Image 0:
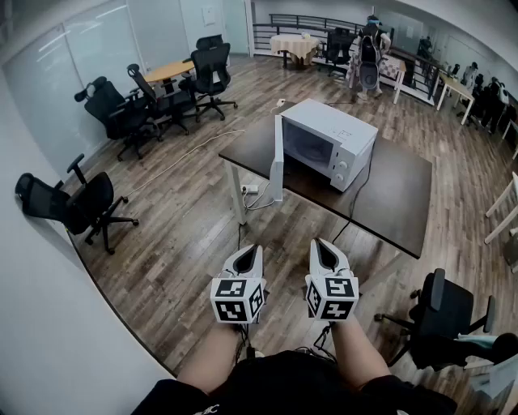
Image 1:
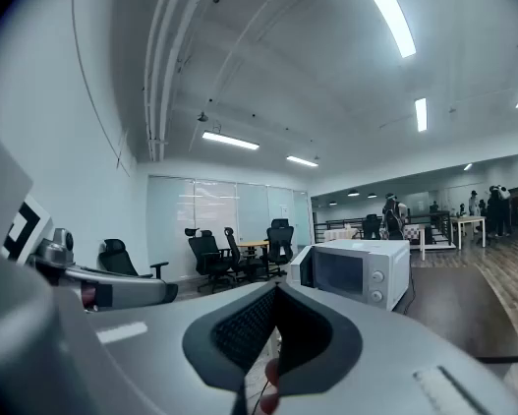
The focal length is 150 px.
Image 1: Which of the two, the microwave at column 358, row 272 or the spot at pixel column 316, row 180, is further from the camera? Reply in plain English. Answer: Between the microwave at column 358, row 272 and the spot at pixel column 316, row 180, the one lying at greater depth is the spot at pixel column 316, row 180.
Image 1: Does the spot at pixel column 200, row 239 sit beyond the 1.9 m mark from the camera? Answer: Yes.
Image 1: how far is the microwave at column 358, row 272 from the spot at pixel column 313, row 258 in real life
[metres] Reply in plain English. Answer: The spot at pixel column 313, row 258 and the microwave at column 358, row 272 sit about 0.25 m from each other.
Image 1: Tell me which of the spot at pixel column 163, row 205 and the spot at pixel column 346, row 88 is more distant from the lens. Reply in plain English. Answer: In terms of distance to the camera, between the spot at pixel column 163, row 205 and the spot at pixel column 346, row 88 the larger belongs to the spot at pixel column 163, row 205.
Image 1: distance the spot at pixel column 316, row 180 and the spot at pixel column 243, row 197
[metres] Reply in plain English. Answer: The distance of the spot at pixel column 316, row 180 from the spot at pixel column 243, row 197 is about 3.12 m.
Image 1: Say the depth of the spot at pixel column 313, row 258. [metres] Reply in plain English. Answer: From the lens, the spot at pixel column 313, row 258 is about 0.73 m away.
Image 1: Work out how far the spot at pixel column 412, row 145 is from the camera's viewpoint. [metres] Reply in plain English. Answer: The spot at pixel column 412, row 145 is at a depth of 2.74 m.
